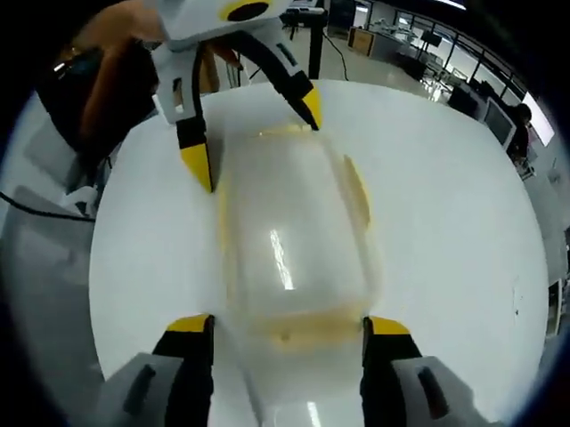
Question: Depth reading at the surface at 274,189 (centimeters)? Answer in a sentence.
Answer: The depth is 16.0 cm.

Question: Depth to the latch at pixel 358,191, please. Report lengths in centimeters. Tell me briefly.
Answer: Roughly 16.0 cm.

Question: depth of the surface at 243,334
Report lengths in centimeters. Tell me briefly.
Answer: About 11.4 cm from the camera.

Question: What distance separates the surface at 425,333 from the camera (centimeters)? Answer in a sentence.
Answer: It's roughly 10.9 cm from the lens.

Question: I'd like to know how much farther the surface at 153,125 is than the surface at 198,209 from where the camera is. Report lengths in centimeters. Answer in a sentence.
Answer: I'd say 6.5 cm.

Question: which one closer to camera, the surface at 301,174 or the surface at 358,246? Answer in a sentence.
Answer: The surface at 358,246 sits closer.

